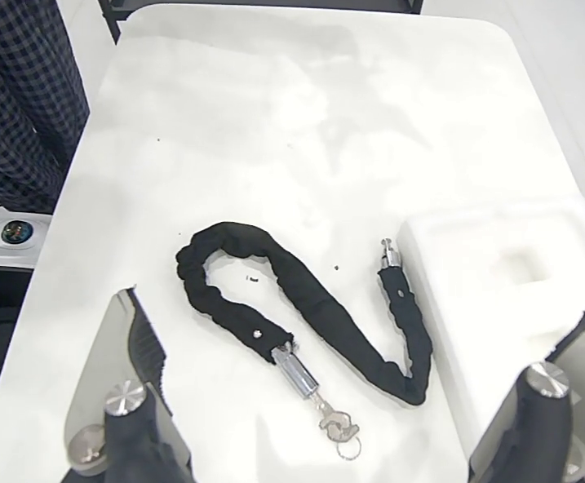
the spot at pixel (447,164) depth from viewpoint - 0.460 meters
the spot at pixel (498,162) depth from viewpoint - 0.461 meters
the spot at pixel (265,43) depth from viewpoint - 0.595 meters
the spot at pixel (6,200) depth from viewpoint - 0.799 meters
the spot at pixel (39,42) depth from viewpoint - 0.720 meters
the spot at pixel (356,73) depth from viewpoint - 0.559 meters
